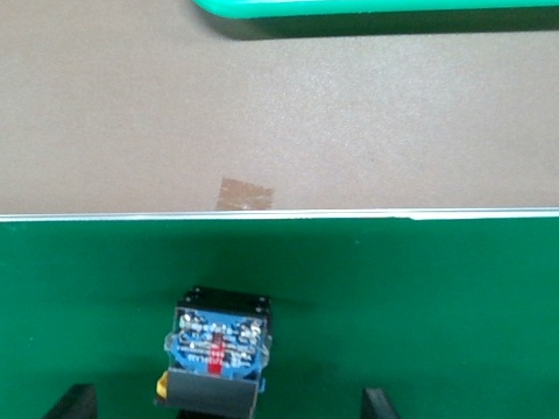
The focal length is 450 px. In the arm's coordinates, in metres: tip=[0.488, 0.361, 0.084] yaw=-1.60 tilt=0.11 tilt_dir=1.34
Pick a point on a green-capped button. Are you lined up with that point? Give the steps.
Green-capped button: pixel (214, 402)
Spot straight below the gripper: (233, 398)
Gap right in the picture ≈ -0.003 m
Gap up in the picture ≈ 0.005 m
Picture right, in the arm's axes = (cos(yaw), sin(yaw)) = (cos(-1.60), sin(-1.60)) = (-0.029, -1.000)
Picture up, in the arm's axes = (-sin(yaw), cos(yaw)) = (1.000, -0.029)
Move = gap right · picture right + gap up · picture up = -0.003 · (-0.029, -1.000) + 0.005 · (1.000, -0.029) = (0.005, 0.003) m
Target = tip + move = (0.488, 0.361) + (0.005, 0.003) = (0.493, 0.364) m
Distance to move = √(0.005² + 0.003²) = 0.006 m
Lined up (within 0.02 m)? 0.006 < 0.02, so yes
